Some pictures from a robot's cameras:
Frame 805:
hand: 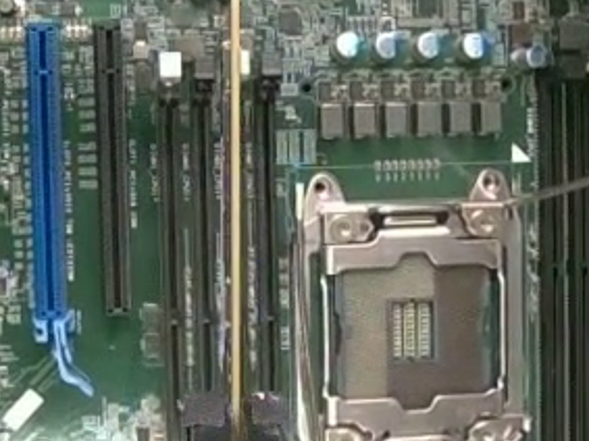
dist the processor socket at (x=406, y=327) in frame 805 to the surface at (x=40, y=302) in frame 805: 5in
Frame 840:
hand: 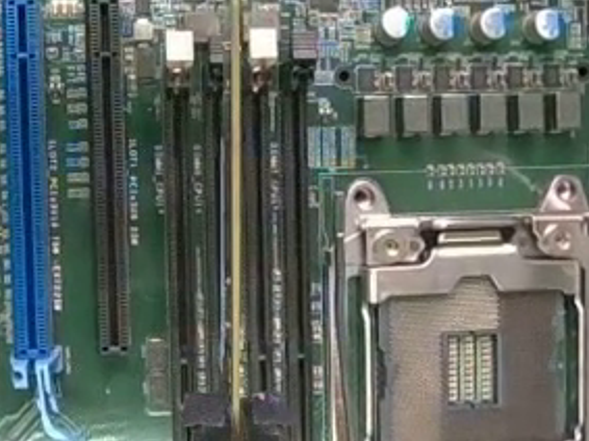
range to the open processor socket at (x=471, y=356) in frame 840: 9in
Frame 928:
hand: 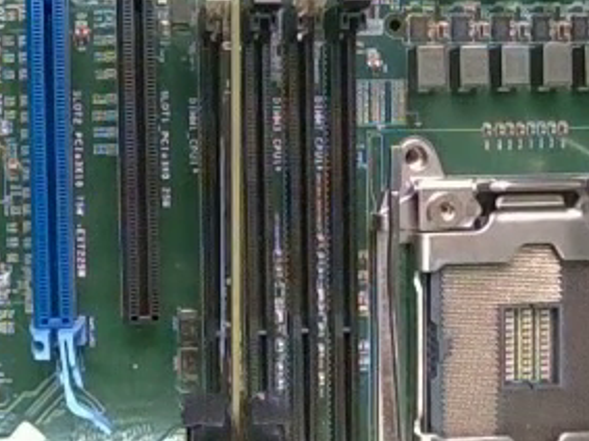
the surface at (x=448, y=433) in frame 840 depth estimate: 9in
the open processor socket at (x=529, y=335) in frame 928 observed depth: 8in
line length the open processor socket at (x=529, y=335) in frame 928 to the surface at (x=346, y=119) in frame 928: 3in
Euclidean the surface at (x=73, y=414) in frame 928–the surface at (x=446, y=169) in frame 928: 4in
